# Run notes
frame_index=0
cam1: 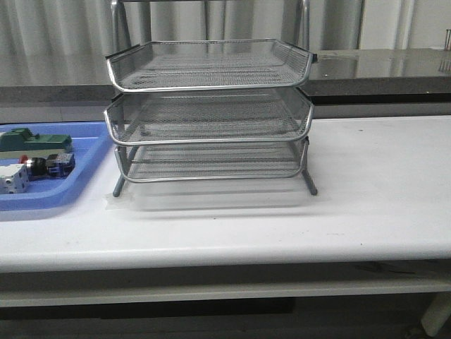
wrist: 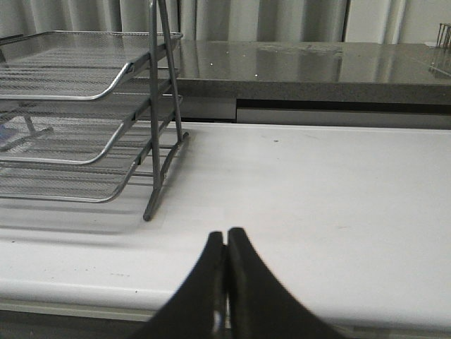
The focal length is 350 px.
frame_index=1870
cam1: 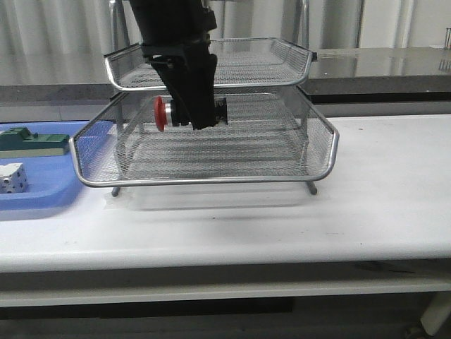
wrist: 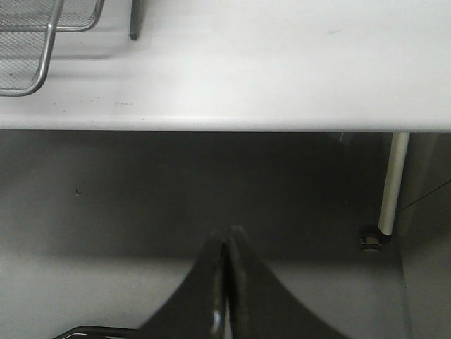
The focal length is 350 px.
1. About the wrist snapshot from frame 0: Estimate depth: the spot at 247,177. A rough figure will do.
~550 millimetres
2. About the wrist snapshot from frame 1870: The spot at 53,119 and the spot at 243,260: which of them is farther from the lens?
the spot at 53,119
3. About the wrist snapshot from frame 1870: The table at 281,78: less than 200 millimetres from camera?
nope
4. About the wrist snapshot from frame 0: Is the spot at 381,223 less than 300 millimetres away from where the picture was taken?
nope
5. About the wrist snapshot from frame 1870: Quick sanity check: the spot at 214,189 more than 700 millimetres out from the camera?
yep
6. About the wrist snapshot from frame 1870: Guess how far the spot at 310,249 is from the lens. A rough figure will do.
~1042 millimetres
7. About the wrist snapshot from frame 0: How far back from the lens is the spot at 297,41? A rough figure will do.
~1201 millimetres
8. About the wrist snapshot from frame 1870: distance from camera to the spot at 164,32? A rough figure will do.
~438 millimetres
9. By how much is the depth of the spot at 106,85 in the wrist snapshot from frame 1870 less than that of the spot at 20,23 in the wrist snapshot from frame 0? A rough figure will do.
873 millimetres
